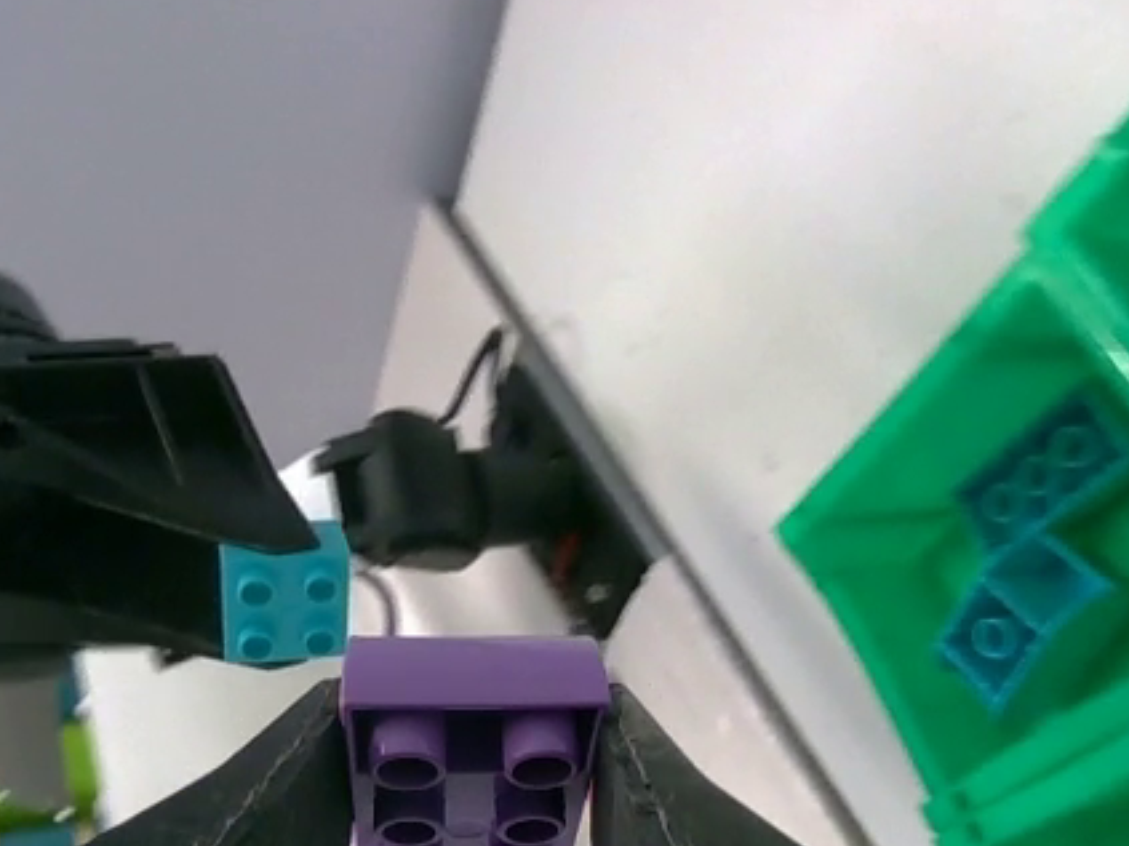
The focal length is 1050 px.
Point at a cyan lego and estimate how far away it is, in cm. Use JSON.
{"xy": [286, 601], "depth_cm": 26.4}
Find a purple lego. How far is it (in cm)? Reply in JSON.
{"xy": [471, 729], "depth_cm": 13.1}
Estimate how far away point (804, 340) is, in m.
0.474
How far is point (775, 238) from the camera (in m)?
0.487
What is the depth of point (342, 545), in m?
0.266
